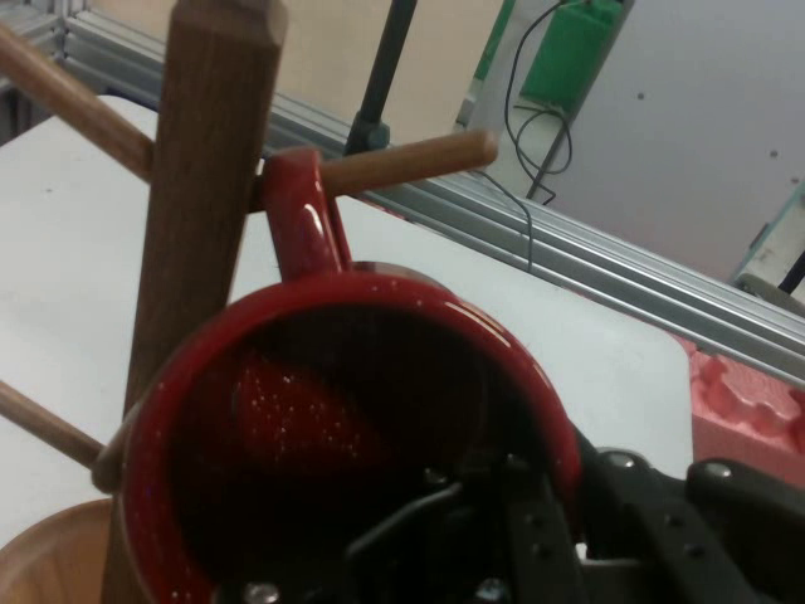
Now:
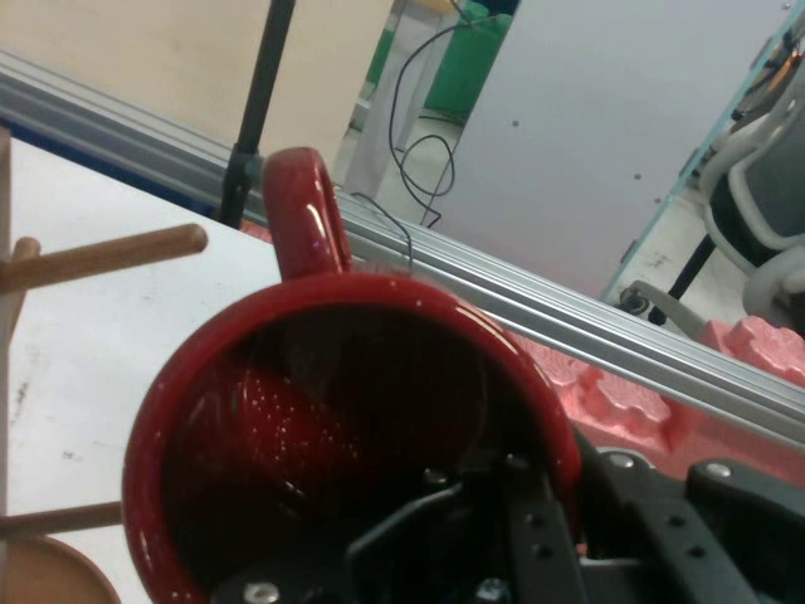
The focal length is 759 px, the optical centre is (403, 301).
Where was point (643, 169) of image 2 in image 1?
[778, 146]
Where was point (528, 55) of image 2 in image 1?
[659, 23]
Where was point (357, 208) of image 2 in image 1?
[474, 185]
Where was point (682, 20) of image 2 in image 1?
out of view
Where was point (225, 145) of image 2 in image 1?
[340, 119]
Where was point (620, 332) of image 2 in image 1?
[756, 320]
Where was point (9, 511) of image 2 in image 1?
hidden
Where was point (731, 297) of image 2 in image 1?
out of view
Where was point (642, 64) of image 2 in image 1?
[784, 32]
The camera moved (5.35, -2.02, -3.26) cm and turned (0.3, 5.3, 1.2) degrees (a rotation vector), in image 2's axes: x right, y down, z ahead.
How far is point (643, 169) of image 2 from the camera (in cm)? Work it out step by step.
Match in image 1: (778, 146)
Lens distortion: small
Without the rotation = (778, 146) rotated by (-0.3, -5.3, -1.2) degrees = (691, 149)
Disparity in x = 691 - 643 = 48 px
Pixels from centre = 691 - 403 = 288 px
Depth = (focal length * move right - pixels from centre * move ahead) / disparity = (759 * 5.35 - 288 * (-3.26)) / 48 = (4060.65 - (-938.88)) / 48 = 4999.53 / 48 = 104.2 cm
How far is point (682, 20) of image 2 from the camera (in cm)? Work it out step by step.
Match in image 1: out of view, so can't triangulate
Depth by eye ~ 93.5 cm
